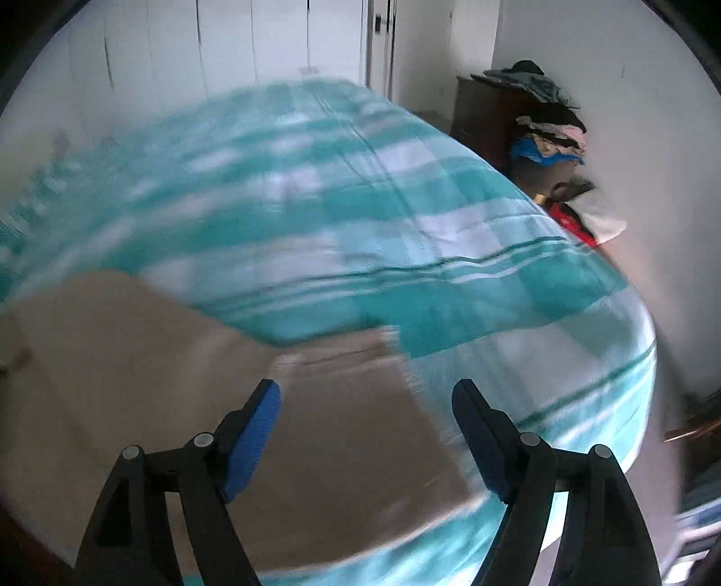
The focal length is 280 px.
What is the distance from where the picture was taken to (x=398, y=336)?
220 mm

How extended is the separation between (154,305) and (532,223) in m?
0.45

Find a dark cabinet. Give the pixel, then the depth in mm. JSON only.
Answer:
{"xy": [478, 117], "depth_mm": 1241}

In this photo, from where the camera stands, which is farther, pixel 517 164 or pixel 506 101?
pixel 517 164

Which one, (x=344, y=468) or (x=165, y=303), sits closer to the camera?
(x=344, y=468)

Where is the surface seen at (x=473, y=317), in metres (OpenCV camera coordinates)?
(0.094, 0.007, 0.230)

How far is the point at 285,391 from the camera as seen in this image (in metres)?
0.19

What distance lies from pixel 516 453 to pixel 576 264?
29.4 centimetres

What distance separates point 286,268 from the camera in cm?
26.9

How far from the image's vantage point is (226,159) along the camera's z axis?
0.43 meters

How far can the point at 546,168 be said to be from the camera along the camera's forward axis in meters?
1.07

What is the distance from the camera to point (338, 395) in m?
0.18

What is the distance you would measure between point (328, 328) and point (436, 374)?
0.307ft

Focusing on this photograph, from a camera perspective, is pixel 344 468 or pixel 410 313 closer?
pixel 344 468

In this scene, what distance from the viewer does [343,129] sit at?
49.0 centimetres

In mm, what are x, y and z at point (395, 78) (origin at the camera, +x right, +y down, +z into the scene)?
(280, -2122, 1882)

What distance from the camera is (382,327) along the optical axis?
225mm

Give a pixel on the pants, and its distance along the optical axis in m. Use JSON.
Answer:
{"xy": [179, 383], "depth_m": 0.187}

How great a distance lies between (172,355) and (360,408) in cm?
17.4

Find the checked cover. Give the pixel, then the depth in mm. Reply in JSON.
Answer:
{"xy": [338, 203], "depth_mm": 332}
